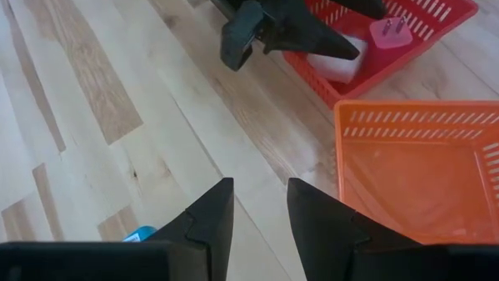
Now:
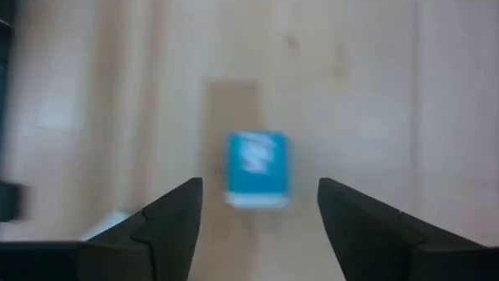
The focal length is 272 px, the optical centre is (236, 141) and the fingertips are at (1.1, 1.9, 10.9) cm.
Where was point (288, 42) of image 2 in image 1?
[133, 173]
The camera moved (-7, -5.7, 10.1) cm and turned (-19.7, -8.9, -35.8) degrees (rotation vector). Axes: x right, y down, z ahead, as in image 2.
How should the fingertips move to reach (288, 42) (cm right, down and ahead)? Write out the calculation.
Same point in image 1: (133, 173)
Lens distortion: small
With the camera's turn undone = (133, 173) rotated by (19.7, 8.9, 35.8) degrees = (202, 30)
Shift in x = 202 − 288 = -86 px
Pixels from centre = 202 − 236 = -34 px
Depth = (focal length × move right − pixels from centre × move ahead) ÷ shift = (272 × (-7) − (-34) × 10.1) ÷ (-86) = (-1904 − (-343.4)) ÷ (-86) = -1560.6 ÷ (-86) = 18.1 cm
Right of the camera = (x − centre x) × depth ÷ focal length = (288 − 236) × 18.1 ÷ 272 = 3.5 cm
Down from the camera = (y − centre y) × depth ÷ focal length = (42 − 141) × 18.1 ÷ 272 = -6.6 cm
From the fingertips = (right, down, depth) − fingertips = (3.5, -6.6, 18.1) − (1.1, 1.9, 10.9) = (2.4, -8.5, 7.2) cm
Would closing now pinch that exact spot? no
